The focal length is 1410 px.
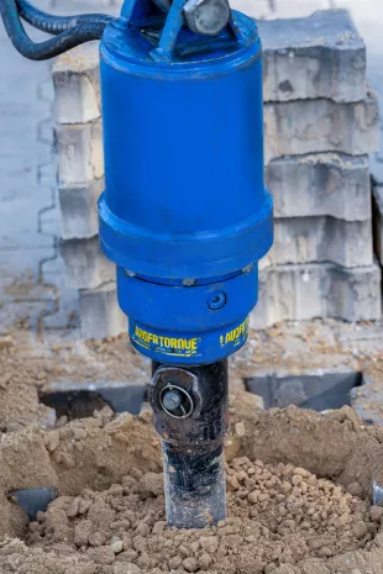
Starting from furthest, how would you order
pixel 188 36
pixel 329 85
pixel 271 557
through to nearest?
1. pixel 329 85
2. pixel 271 557
3. pixel 188 36

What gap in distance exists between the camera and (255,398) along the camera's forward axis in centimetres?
497

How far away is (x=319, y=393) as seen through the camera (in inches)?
205

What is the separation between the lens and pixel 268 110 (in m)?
5.03

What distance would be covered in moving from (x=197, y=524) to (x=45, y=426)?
38.0 inches

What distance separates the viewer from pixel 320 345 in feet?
17.5

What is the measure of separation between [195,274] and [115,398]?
70.1 inches

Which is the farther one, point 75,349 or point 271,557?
point 75,349

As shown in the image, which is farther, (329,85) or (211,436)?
(329,85)

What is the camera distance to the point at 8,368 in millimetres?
5224

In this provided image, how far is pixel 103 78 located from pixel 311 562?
1.46 meters

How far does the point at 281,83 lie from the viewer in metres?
4.97

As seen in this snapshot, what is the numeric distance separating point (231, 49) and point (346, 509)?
157 cm

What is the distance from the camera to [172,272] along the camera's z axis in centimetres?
347

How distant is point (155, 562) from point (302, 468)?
768mm

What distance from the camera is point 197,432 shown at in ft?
12.8

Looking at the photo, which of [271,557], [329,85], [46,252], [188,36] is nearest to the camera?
[188,36]

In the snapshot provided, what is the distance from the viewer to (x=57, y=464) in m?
4.54

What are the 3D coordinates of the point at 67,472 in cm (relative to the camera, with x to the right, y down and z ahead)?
(-40, 60, 455)

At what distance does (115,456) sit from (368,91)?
1586mm

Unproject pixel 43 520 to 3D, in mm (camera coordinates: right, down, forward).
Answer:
(-451, 714, 4320)

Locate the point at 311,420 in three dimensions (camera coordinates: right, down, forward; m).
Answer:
(0.40, 0.44, 4.68)

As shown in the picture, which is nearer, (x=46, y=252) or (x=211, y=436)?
(x=211, y=436)
